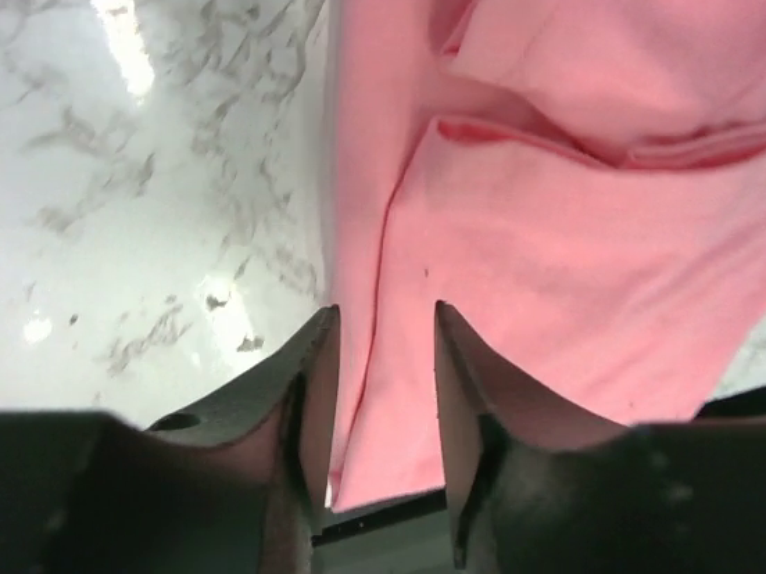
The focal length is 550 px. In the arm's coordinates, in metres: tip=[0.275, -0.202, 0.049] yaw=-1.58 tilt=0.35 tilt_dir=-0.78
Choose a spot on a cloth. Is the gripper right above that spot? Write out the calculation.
Cloth: at (582, 114)
Going straight down, the gripper lands at: (358, 244)
Offset right in the image ≈ 0.068 m
Offset up in the image ≈ 0.041 m
Image right, in the arm's axes = (cos(yaw), sin(yaw)) = (cos(-1.58), sin(-1.58)) = (-0.009, -1.000)
Image up, in the arm's axes = (-sin(yaw), cos(yaw)) = (1.000, -0.009)
Move = offset right × image right + offset up × image up = 0.068 × (-0.009, -1.000) + 0.041 × (1.000, -0.009) = (0.040, -0.068) m
Target = tip + move = (0.275, -0.202) + (0.040, -0.068) = (0.315, -0.270) m
Length of the move = √(0.040² + (-0.068)²) = 0.079 m
Lined up (within 0.02 m)? 0.079 ≥ 0.02, so no
